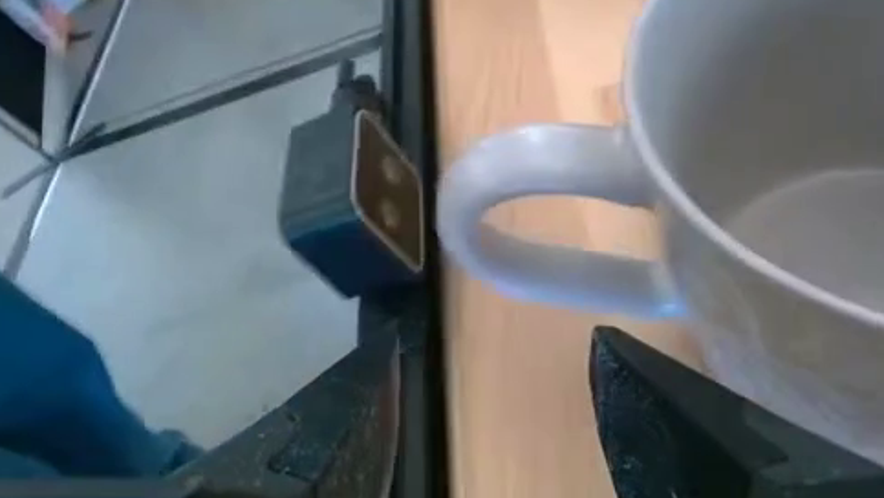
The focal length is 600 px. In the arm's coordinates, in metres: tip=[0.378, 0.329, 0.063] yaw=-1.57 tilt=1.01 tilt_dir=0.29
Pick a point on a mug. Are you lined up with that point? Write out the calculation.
Mug: at (817, 145)
Spot straight below the gripper: (584, 457)
Error right in the picture ~ 0.076 m
Error up in the picture ~ 0.064 m
Picture right, in the arm's axes = (cos(yaw), sin(yaw)) = (cos(-1.57), sin(-1.57)) = (0.001, -1.000)
Picture up, in the arm's axes = (-sin(yaw), cos(yaw)) = (1.000, 0.001)
Move = error right * picture right + error up * picture up = 0.076 * (0.001, -1.000) + 0.064 * (1.000, 0.001) = (0.064, -0.076) m
New position = tip + move = (0.378, 0.329) + (0.064, -0.076) = (0.442, 0.253) m
Length of the move = sqrt(0.064**2 + (-0.076)**2) = 0.099 m
Lined up (within 0.02 m)? 0.099 >= 0.02, so no
